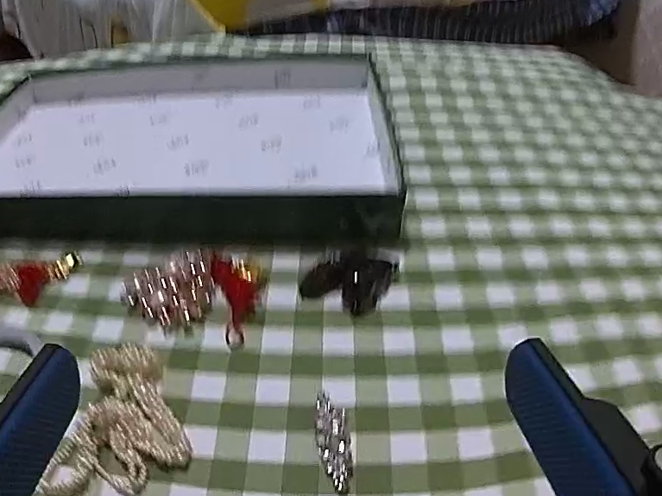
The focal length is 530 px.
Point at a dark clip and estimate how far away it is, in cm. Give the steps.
Position in the image: (350, 279)
Endpoints: (311, 267), (387, 291)
Apparent size = sqrt((387 - 311)^2 + (291 - 267)^2) = 80 px
True size: about 4.1 cm
Distance from the camera = focal length * true size / apparent size = 530 * 4.1 / 80 = 27.2 cm
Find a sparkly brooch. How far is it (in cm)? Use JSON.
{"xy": [334, 439], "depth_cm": 20.2}
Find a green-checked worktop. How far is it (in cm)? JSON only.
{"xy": [565, 215], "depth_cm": 31.5}
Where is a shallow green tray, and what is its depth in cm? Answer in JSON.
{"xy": [168, 205], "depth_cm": 29.1}
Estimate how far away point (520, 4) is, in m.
1.032
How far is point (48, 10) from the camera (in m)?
1.182
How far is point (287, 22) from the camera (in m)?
0.719
